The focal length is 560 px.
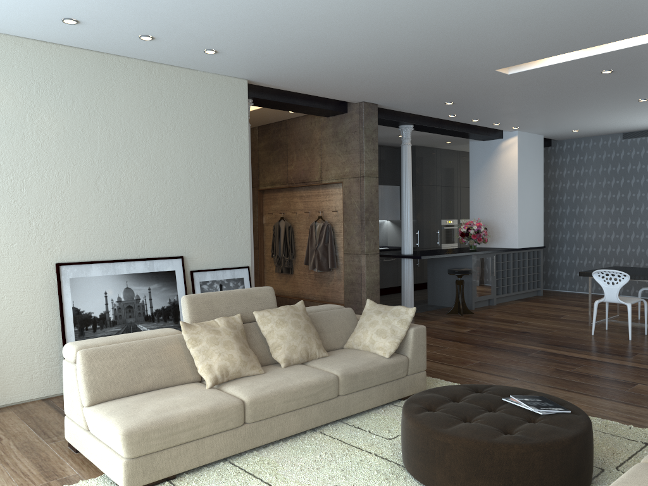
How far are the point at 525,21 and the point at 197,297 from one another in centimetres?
329

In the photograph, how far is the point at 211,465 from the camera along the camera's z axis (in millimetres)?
3331

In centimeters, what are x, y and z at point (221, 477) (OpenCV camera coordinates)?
(-58, 133, 317)

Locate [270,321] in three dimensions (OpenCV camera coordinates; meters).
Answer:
(-0.40, 0.59, 4.22)

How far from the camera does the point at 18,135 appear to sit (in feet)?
15.0

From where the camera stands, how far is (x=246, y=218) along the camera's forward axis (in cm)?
606

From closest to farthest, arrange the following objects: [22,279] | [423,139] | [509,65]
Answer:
[22,279]
[509,65]
[423,139]

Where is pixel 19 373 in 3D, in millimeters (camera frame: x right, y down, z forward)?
(-2496, 1068, 4607)

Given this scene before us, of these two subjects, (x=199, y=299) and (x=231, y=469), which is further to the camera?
(x=199, y=299)

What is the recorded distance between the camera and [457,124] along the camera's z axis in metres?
9.09

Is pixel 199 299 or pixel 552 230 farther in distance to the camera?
pixel 552 230

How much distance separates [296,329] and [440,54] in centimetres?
289

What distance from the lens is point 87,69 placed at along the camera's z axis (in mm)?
4924

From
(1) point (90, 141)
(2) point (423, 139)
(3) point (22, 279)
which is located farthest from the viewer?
(2) point (423, 139)

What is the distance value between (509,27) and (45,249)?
4.24 metres

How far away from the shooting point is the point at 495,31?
4622 mm

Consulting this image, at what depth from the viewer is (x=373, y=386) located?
4.24 meters

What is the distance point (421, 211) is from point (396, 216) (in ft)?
1.70

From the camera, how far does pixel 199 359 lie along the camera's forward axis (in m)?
3.71

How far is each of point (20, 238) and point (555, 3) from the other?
14.8ft

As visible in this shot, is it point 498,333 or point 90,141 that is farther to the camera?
point 498,333

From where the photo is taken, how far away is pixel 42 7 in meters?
3.96

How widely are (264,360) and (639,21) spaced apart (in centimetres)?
394
